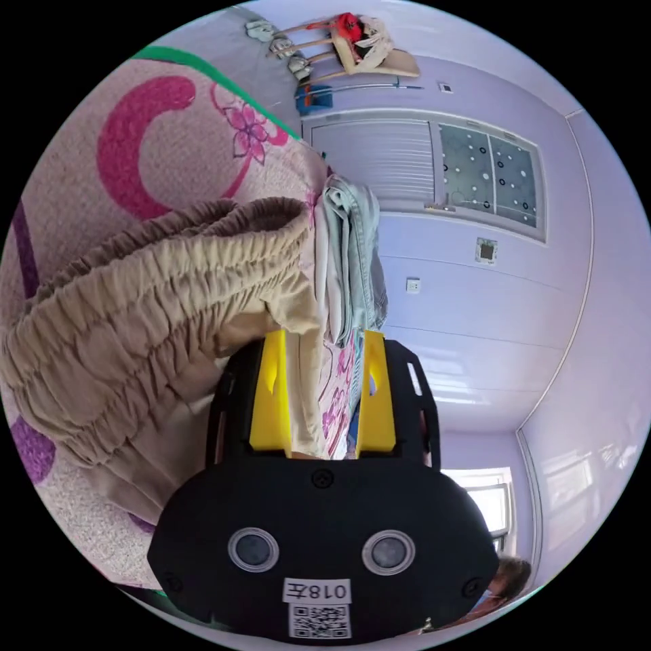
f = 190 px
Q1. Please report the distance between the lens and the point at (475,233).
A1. Its depth is about 1.115 metres.

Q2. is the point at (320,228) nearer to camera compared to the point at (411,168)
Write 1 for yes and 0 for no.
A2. 1

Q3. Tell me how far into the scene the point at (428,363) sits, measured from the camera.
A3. Estimated at 1.735 metres.

